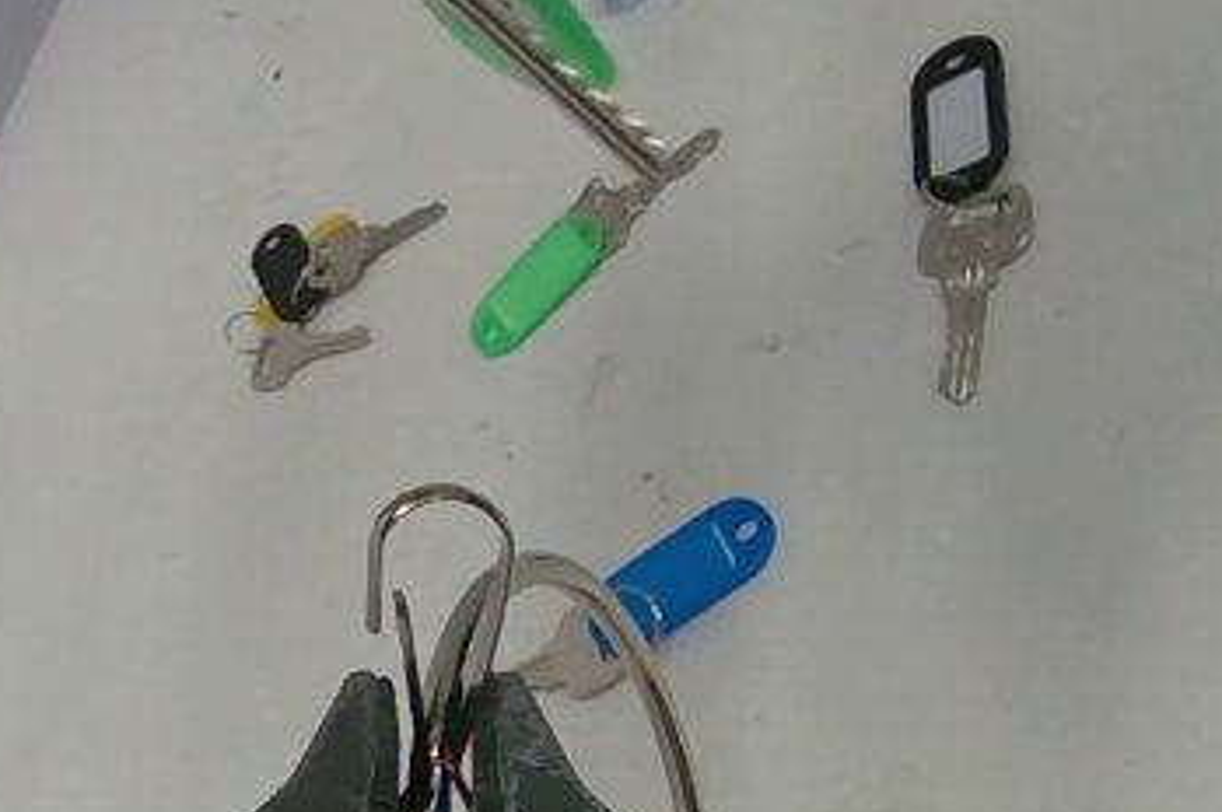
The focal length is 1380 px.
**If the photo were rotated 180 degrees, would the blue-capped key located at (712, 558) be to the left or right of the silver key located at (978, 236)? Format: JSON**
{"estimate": "right"}

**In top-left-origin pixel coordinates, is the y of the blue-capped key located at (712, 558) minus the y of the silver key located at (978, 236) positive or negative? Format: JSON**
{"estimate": "positive"}

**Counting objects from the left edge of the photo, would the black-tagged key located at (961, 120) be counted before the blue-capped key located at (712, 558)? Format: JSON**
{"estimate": "no"}

